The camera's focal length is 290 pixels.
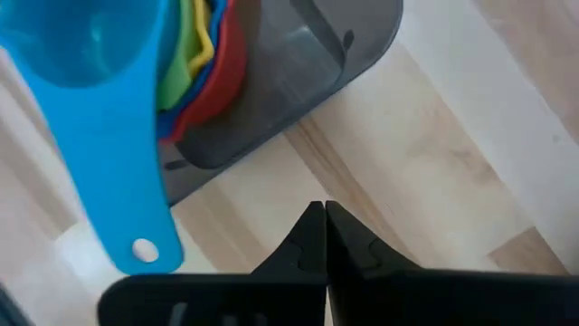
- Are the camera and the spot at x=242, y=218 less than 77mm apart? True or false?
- False.
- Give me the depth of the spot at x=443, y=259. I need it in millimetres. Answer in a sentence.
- Along the camera's viewing axis, the spot at x=443, y=259 is 173mm out.
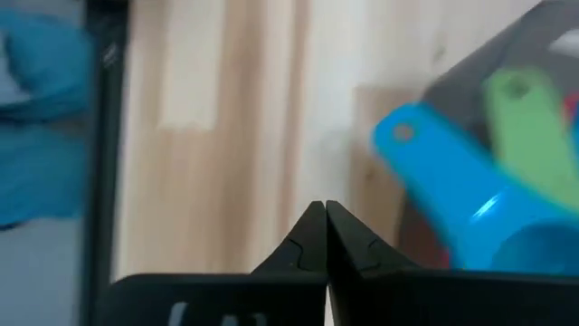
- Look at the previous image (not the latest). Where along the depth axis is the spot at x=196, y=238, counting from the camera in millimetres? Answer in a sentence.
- The picture puts the spot at x=196, y=238 at a depth of 191mm.
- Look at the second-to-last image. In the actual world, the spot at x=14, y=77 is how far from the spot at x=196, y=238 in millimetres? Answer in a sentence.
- The spot at x=14, y=77 and the spot at x=196, y=238 are 165mm apart.
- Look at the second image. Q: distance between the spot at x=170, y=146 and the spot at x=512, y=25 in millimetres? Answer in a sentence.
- Going straight from the spot at x=170, y=146 to the spot at x=512, y=25 covers 243mm.
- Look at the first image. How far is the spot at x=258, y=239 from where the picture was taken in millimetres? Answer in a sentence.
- Relative to the camera, the spot at x=258, y=239 sits at a depth of 186mm.
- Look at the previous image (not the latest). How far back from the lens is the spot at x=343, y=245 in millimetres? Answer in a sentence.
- The camera sees the spot at x=343, y=245 at a depth of 71mm.
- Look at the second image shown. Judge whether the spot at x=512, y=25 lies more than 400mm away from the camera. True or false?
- False.
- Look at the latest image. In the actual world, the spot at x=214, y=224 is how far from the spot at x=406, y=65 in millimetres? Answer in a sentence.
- The actual distance between the spot at x=214, y=224 and the spot at x=406, y=65 is close to 161mm.
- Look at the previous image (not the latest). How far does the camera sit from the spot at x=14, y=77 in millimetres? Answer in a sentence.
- Along the camera's viewing axis, the spot at x=14, y=77 is 197mm out.
